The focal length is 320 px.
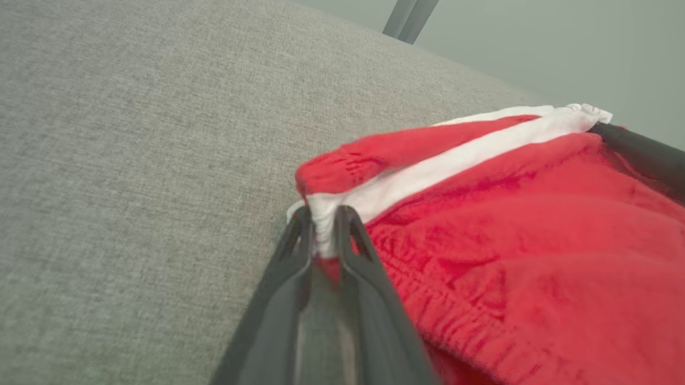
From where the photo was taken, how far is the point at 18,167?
9.3 centimetres

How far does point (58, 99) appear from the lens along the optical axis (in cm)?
11.2

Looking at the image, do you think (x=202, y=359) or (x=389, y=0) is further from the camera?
(x=389, y=0)

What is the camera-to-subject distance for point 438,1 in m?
0.558

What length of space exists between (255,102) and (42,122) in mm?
84

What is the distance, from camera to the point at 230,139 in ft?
0.434

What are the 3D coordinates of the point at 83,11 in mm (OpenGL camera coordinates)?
(-131, 93, -149)

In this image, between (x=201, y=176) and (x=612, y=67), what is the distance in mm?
830

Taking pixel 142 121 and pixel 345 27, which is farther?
pixel 345 27

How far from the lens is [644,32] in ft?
1.973

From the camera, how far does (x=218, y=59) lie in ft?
0.534

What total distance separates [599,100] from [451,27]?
0.386 metres

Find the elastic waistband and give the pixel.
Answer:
(466, 313)

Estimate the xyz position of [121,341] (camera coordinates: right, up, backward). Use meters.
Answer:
(-0.059, -0.040, -0.079)

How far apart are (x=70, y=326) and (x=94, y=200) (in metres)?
0.040

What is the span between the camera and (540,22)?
0.587 m

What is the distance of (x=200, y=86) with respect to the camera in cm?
14.5

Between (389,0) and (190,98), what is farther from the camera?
(389,0)
